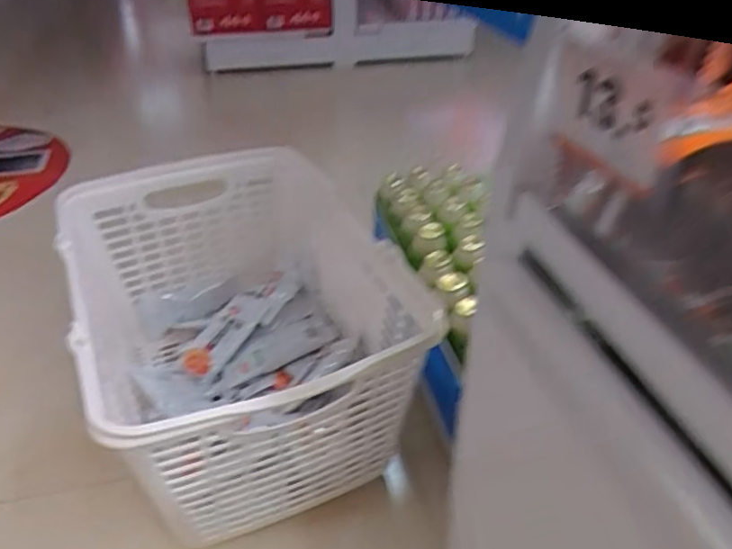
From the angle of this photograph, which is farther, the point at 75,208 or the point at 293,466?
the point at 75,208

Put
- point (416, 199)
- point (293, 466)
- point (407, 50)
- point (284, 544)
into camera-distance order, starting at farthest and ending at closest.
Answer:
1. point (407, 50)
2. point (416, 199)
3. point (284, 544)
4. point (293, 466)

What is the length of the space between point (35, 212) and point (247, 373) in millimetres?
622

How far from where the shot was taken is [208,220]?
82.3cm

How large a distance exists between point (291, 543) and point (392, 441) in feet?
0.49

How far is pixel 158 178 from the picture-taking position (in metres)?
0.76

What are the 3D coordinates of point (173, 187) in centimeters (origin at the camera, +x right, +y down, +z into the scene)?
(-25.3, -11.4, 79.2)

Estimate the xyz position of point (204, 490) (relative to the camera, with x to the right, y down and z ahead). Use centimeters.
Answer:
(-14.1, 19.0, 52.9)

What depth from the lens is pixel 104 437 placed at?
43.3cm

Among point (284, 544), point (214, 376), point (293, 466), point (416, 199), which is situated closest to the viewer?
point (293, 466)

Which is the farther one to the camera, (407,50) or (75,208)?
(407,50)

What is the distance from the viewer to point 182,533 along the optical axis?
57.9 centimetres

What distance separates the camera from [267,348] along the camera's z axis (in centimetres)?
72.7

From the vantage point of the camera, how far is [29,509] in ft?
2.10

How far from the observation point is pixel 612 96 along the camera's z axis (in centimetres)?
29.1

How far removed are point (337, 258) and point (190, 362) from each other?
221 mm

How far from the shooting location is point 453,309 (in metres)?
0.62

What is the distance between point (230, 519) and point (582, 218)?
1.408 ft

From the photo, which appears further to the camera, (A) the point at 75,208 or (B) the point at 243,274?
(B) the point at 243,274

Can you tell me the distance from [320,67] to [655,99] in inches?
65.40

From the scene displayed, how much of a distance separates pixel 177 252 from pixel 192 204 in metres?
0.07

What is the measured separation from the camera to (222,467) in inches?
20.46

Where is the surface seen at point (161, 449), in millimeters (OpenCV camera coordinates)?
(-158, 135, 466)
